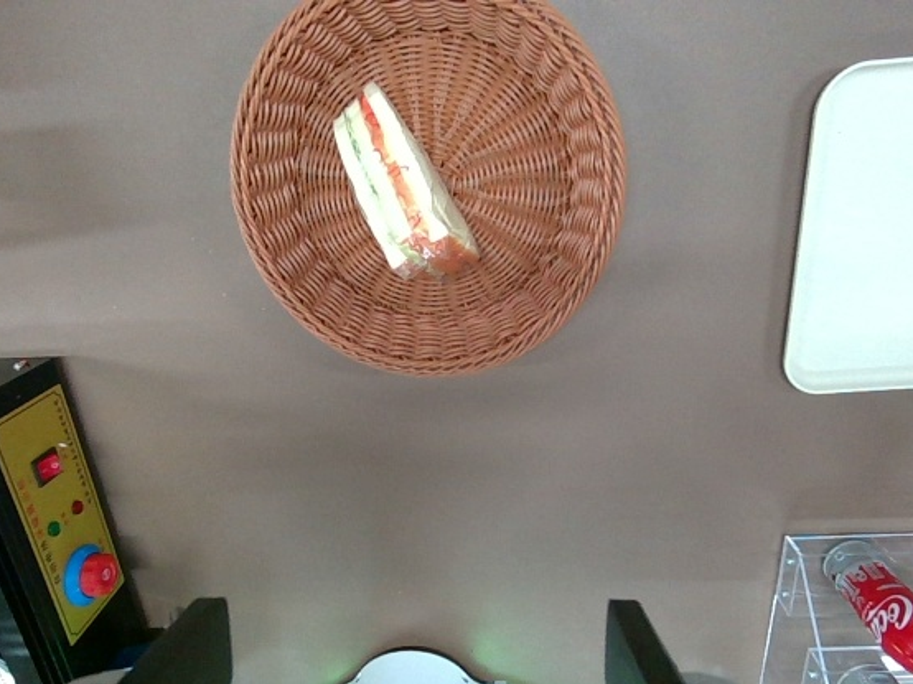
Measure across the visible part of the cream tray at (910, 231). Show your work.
Physical size ≈ 26.9 cm
Opposite edges: (888, 60), (888, 389)
Size in pixels = 389 − 60 = 329 px
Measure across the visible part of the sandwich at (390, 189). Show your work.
Physical size ≈ 5.6 cm
Opposite edges: (359, 208), (431, 166)
Size in pixels = √((431 − 359)² + (208 − 166)²) = 83 px
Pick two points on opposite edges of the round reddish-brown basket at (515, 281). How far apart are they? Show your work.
Physical size ≈ 29.1 cm
Opposite edges: (231, 187), (623, 187)
Size in pixels = 623 − 231 = 392 px
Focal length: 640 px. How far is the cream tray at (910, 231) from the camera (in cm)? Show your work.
Depth = focal length × physical size / size in pixels = 640 × 26.9 / 329 = 52.3 cm
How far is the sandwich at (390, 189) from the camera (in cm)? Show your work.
Depth = focal length × physical size / size in pixels = 640 × 5.6 / 83 = 43.2 cm
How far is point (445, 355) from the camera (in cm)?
53.4
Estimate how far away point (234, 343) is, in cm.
58.6
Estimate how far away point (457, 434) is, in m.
0.614
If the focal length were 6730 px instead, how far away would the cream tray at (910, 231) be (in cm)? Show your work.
Depth = focal length × physical size / size in pixels = 6730 × 26.9 / 329 = 550.3 cm
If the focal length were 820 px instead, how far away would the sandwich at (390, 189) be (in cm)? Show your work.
Depth = focal length × physical size / size in pixels = 820 × 5.6 / 83 = 55.3 cm
